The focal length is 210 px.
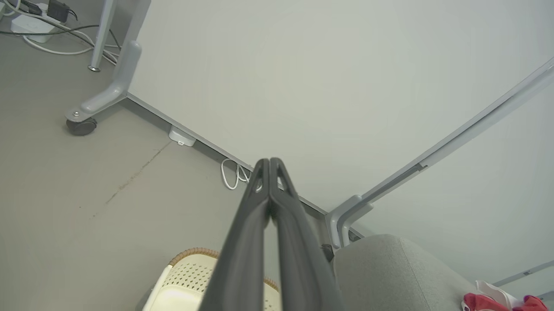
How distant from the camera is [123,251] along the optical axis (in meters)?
0.46

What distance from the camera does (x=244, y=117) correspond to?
71.8 centimetres

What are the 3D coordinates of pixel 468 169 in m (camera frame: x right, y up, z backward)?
(0.727, -0.079, -0.777)

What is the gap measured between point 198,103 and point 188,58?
0.14 meters

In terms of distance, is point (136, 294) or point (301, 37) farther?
point (301, 37)

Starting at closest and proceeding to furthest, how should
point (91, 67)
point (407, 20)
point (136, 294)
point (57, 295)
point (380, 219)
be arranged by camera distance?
point (57, 295) < point (136, 294) < point (407, 20) < point (91, 67) < point (380, 219)

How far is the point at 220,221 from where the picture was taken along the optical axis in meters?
0.67

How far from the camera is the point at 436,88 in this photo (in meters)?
0.63

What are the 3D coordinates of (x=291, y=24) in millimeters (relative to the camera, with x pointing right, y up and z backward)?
(37, 333, -560)

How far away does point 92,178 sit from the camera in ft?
1.70

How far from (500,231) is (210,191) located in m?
1.31

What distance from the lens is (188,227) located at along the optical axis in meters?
0.59

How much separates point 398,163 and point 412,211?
300 mm

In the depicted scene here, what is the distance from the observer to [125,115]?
2.347 feet

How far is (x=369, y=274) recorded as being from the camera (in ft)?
1.87

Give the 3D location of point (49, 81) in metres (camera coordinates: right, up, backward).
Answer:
(-0.708, 0.210, -0.614)

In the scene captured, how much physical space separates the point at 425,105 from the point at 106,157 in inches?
38.14

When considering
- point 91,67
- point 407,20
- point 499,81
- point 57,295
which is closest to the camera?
point 57,295

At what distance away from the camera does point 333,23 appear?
553 mm

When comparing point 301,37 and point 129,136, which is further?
point 129,136

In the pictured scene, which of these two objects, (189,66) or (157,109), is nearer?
(189,66)

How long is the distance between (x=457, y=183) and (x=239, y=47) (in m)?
0.95

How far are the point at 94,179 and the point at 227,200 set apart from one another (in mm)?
382
